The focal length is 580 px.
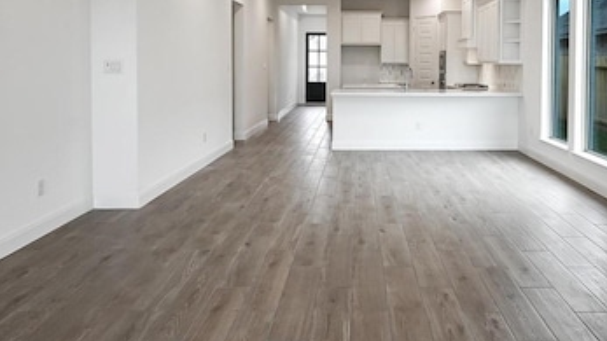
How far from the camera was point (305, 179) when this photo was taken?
6179mm

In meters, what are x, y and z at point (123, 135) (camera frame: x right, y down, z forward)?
(-1.47, -0.30, 4.94)

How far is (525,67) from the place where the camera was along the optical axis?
767 centimetres

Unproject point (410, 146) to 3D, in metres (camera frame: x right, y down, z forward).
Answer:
(1.58, -0.36, 8.34)

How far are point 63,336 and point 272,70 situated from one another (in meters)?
9.76

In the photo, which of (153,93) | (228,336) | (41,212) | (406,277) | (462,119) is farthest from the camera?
(462,119)

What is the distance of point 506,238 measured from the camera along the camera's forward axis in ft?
13.0

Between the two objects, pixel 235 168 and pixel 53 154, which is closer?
pixel 53 154

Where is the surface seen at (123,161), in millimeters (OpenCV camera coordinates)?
(-1470, -83, 4963)

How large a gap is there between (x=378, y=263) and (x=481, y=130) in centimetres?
527

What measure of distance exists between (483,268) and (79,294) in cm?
222

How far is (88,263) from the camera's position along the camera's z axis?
12.0 ft

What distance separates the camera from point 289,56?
51.0ft

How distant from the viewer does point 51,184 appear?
437 cm

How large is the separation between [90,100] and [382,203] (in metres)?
2.57

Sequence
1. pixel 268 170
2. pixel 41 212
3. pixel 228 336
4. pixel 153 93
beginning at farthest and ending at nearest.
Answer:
1. pixel 268 170
2. pixel 153 93
3. pixel 41 212
4. pixel 228 336

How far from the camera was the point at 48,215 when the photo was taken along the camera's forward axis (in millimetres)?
4330

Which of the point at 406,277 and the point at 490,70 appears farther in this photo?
the point at 490,70

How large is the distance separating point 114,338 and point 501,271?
207 cm

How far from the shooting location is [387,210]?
480cm

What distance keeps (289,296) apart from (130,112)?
256 cm

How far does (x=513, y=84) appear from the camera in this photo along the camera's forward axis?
8295 mm
